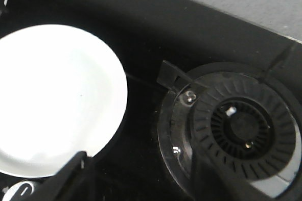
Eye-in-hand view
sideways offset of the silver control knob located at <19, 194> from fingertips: 108 millimeters left.
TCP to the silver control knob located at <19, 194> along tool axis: 83 millimeters.
